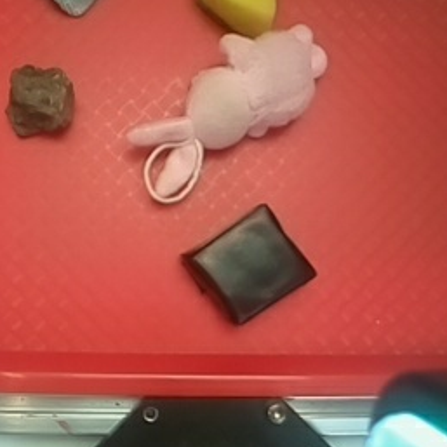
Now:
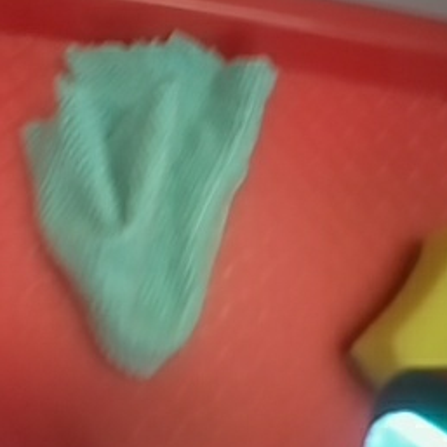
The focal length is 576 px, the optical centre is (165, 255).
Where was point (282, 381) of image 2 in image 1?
[159, 19]
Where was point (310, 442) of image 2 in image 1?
[178, 52]
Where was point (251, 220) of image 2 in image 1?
out of view
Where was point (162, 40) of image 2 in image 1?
out of view
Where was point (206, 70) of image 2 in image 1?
out of view
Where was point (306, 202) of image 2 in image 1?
out of view
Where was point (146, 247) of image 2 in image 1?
out of view
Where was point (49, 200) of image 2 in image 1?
out of view
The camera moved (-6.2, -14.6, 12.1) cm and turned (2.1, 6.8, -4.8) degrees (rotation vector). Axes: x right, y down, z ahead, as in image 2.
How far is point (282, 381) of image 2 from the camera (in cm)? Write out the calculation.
Same point in image 1: (159, 19)
Lens distortion: small
Corrected for the turn = (159, 19) rotated by (-2.1, -6.8, 4.8) degrees = (110, 39)
Parallax in y = 39 - 381 = -342 px
Pixels from centre = 39 - 255 = -216 px
Depth = (focal length * move down - pixels from centre * move ahead) / parallax = (576 * (-14.6) - (-216) * 12.1) / (-342) = (-8409.6 - (-2613.6)) / (-342) = -5796 / (-342) = 16.9 cm
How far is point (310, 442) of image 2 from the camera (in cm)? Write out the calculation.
Same point in image 1: (178, 52)
Lens distortion: small
Corrected for the turn = (178, 52) rotated by (-2.1, -6.8, 4.8) degrees = (126, 74)
Parallax in y = 74 - 442 = -368 px
Pixels from centre = 74 - 255 = -181 px
Depth = (focal length * move down - pixels from centre * move ahead) / parallax = (576 * (-14.6) - (-181) * 12.1) / (-368) = (-8409.6 - (-2190.1)) / (-368) = -6219.5 / (-368) = 16.9 cm
